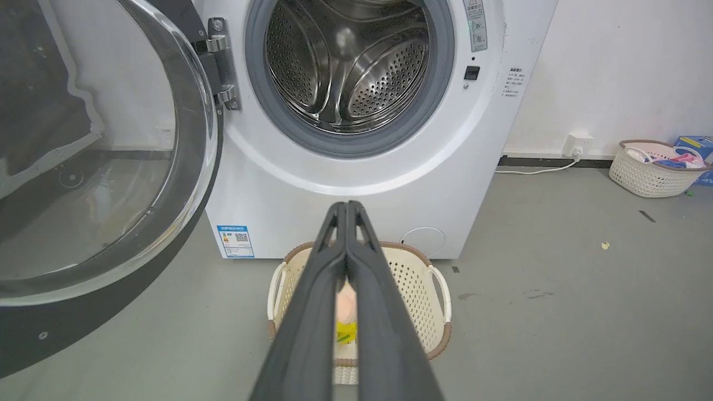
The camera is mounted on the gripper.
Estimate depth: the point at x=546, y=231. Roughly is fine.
Along the camera's viewing axis, the point at x=546, y=231 is 85 cm out.
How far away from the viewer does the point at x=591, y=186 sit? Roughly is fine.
In camera coordinates, the point at x=591, y=186 has a depth of 107 cm.
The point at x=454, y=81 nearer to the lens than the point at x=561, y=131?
Yes.
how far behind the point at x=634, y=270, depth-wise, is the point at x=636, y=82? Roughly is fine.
How much farther the point at x=636, y=82 is than the point at x=634, y=270 from the camera: 24 cm.
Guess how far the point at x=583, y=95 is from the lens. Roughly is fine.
The depth of the point at x=583, y=95 is 100 cm.
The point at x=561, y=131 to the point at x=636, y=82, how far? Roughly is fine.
The Euclidean distance from the point at x=561, y=131 to the point at x=636, y=82 measures 31 cm.
